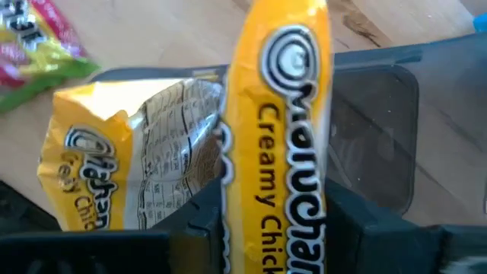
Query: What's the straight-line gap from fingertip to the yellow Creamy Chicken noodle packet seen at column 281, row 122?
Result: 2.0 inches
